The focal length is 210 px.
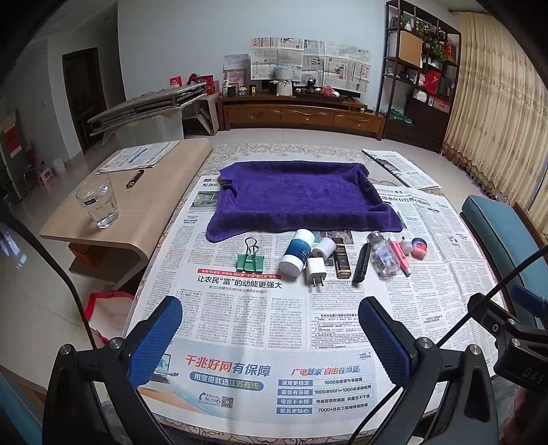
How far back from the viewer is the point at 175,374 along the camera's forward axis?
0.21 meters

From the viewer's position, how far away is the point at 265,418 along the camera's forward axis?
0.587 ft

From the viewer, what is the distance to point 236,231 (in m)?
0.38

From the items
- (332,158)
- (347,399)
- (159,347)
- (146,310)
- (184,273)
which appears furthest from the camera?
(332,158)

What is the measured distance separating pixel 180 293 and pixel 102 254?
384mm

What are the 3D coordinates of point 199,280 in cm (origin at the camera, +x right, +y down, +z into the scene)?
(-11.2, 6.6, 31.4)

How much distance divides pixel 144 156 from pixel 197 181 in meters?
0.25

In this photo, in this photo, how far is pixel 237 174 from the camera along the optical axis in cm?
48.6

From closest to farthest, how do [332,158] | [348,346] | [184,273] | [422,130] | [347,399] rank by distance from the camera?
1. [347,399]
2. [348,346]
3. [184,273]
4. [332,158]
5. [422,130]

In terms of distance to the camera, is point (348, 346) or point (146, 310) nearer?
point (348, 346)

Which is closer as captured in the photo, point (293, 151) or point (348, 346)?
point (348, 346)

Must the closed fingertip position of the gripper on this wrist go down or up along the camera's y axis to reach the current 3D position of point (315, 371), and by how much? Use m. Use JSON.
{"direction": "down", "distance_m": 0.131}

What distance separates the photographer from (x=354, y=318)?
0.27 meters

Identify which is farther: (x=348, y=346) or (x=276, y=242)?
(x=276, y=242)

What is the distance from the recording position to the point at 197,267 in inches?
13.00

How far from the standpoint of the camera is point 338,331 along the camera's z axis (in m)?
0.26

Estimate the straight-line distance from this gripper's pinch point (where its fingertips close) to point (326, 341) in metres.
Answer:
0.17

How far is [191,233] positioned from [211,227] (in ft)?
0.15

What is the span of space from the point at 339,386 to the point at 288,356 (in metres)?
0.08

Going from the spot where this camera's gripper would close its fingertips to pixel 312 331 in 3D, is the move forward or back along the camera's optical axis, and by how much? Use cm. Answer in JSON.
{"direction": "forward", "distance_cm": 12.9}

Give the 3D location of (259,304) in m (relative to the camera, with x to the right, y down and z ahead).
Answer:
(-0.016, 0.093, 0.289)

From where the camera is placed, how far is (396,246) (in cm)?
34.8

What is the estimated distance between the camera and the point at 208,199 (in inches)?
18.09

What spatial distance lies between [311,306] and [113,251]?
1.713 ft

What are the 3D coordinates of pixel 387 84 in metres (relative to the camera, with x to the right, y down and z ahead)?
(1.414, -1.863, 1.730)

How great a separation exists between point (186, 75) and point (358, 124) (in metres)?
2.10

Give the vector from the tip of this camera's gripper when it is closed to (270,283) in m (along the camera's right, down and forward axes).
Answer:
(0.000, 0.033, 0.183)
